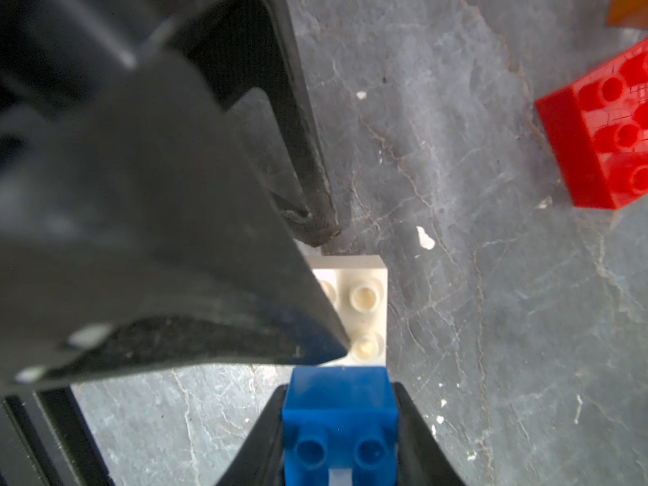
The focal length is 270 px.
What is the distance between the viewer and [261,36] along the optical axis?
0.071 meters

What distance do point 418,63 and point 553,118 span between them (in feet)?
0.192

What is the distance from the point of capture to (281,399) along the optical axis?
8.5cm

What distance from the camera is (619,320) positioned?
0.123m

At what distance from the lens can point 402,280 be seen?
125mm

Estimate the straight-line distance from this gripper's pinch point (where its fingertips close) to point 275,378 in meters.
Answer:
0.053

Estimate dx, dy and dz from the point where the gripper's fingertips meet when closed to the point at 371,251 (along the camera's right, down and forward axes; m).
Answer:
(0.016, -0.047, 0.029)

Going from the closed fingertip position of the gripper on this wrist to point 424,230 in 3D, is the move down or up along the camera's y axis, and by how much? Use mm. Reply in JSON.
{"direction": "up", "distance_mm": 56}

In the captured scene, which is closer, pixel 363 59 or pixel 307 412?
pixel 307 412

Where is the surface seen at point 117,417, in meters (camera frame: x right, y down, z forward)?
(-0.106, 0.084, 0.146)

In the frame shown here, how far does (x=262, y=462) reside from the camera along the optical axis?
64mm

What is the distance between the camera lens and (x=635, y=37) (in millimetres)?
104

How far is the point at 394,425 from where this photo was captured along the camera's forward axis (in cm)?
7.4

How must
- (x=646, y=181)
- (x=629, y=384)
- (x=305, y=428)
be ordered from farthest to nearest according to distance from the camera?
(x=629, y=384)
(x=646, y=181)
(x=305, y=428)

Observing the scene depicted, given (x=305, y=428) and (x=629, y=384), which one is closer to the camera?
(x=305, y=428)

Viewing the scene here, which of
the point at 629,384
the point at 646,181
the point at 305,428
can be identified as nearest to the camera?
the point at 305,428

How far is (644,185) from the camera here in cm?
9.3

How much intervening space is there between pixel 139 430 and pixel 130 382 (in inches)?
1.01

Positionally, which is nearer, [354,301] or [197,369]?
[354,301]

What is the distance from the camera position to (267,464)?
2.57 inches

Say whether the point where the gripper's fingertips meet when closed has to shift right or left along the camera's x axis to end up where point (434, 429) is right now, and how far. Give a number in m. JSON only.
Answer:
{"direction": "right", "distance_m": 0.052}

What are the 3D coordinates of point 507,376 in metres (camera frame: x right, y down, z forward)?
(0.092, 0.062, 0.131)

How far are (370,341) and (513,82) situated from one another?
0.374ft

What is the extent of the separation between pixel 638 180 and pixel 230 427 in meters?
0.205

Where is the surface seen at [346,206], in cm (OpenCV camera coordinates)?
(1.0, -1.5, 12.1)

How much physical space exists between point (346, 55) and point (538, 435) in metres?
0.195
